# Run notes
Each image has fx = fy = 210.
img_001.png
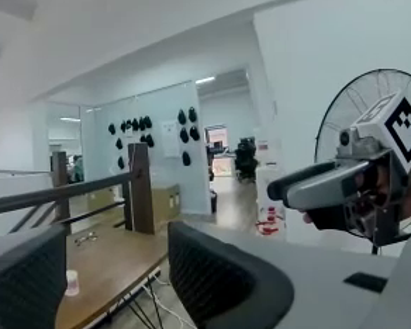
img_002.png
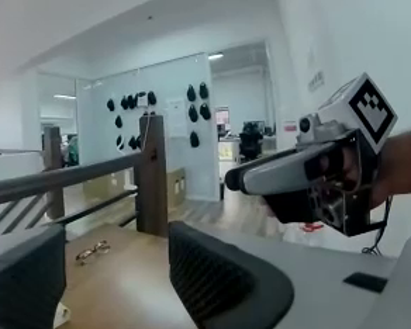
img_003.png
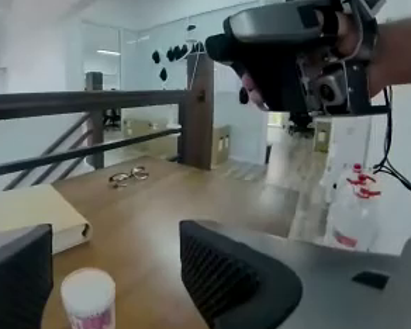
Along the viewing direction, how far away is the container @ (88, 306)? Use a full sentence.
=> By my estimate, the container @ (88, 306) is 0.18 m from the camera.
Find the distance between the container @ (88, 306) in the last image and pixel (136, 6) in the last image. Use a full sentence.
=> distance from the container @ (88, 306) in the last image to pixel (136, 6) in the last image is roughly 4.70 m
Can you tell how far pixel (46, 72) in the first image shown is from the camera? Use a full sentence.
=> From the lens, pixel (46, 72) in the first image shown is about 2.16 m away.
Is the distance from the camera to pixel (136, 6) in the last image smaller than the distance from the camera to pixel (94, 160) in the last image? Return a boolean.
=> False
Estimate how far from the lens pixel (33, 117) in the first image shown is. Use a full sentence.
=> Relative to the camera, pixel (33, 117) in the first image shown sits at a depth of 2.81 m.
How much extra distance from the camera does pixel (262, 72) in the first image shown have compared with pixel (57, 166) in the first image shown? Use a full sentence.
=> Along the optical axis, pixel (262, 72) in the first image shown lies beyond pixel (57, 166) in the first image shown by 1.01 m.
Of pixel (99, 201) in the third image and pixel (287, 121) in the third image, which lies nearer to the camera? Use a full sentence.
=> Of pixel (99, 201) in the third image and pixel (287, 121) in the third image, the shallower in depth is pixel (99, 201) in the third image.
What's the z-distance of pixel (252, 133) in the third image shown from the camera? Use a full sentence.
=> Pixel (252, 133) in the third image shown has a depth from the camera of 3.37 m.
